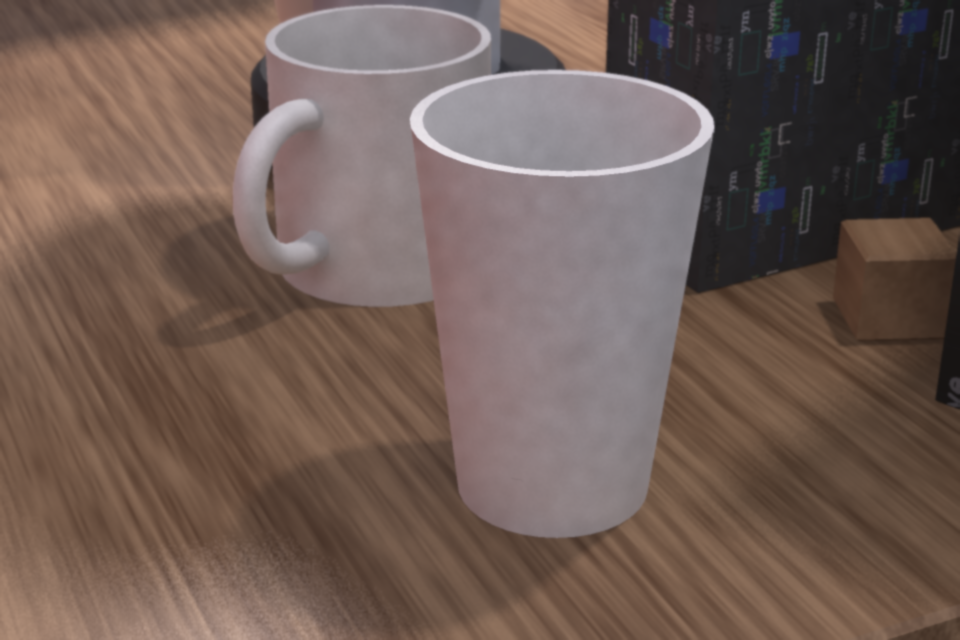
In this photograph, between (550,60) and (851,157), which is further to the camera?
(550,60)

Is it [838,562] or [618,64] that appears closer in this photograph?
[838,562]

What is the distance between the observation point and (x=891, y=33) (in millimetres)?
547

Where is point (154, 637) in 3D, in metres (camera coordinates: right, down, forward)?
(-0.077, 0.075, 0.390)

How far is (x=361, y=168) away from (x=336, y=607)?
17.0 cm

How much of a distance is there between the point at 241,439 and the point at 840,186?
22.8 centimetres

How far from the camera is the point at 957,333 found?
18.72 inches

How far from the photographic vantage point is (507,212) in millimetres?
377

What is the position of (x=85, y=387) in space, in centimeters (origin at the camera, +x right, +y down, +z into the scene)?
(-11.9, 2.0, 49.6)

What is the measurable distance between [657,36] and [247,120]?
0.738ft

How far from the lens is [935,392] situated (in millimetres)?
494

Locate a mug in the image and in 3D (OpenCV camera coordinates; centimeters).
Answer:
(350, 148), at (-4.1, -5.4, 52.0)

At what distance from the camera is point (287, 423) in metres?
0.478

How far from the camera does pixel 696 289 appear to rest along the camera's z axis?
55.2 cm

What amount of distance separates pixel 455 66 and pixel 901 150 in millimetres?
164

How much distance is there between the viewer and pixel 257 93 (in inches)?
25.18

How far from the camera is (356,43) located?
0.575 m

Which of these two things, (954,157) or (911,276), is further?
(954,157)
